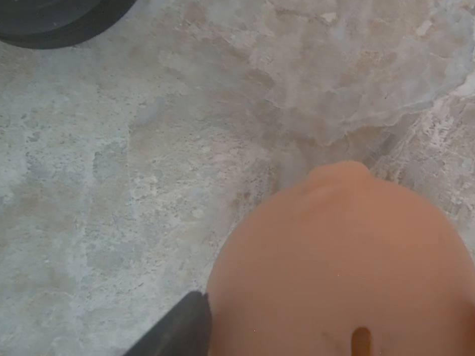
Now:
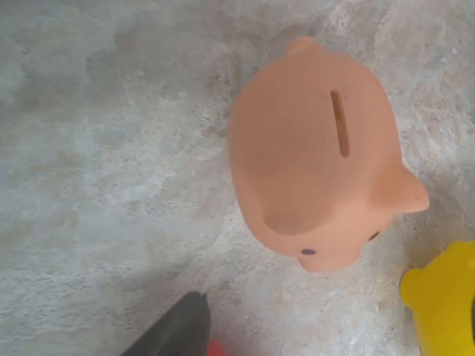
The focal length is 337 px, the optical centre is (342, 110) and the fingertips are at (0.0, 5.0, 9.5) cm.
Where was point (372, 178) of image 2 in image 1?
out of view
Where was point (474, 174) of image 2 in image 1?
out of view
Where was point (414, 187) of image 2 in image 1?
out of view
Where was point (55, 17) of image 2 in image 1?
[69, 97]
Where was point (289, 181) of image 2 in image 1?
out of view
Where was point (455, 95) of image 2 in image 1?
out of view
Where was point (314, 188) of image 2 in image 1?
out of view
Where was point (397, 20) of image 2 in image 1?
out of view
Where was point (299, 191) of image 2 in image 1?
out of view
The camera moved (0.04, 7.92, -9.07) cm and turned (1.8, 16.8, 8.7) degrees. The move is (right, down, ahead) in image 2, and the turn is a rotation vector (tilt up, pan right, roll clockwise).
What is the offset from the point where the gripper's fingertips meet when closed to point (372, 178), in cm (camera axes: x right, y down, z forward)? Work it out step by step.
Same point in image 1: out of view, so can't triangulate
Estimated depth ≈ 17.0 cm
Right of the camera ≈ 1.5 cm
Down from the camera ≈ 3.2 cm
Offset = (right, down, depth) - fingertips = (1.5, 3.2, 17.0) - (0.0, 5.0, 9.5) = (1.5, -1.8, 7.5) cm
Between the fingers? no
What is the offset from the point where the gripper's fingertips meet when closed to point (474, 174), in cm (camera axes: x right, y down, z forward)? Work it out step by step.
Same point in image 1: out of view, so can't triangulate
Estimated depth ≈ 30.0 cm
Right of the camera ≈ 11.8 cm
Down from the camera ≈ 5.3 cm
Offset = (right, down, depth) - fingertips = (11.8, 5.3, 30.0) - (0.0, 5.0, 9.5) = (11.8, 0.3, 20.5) cm
Between the fingers? no
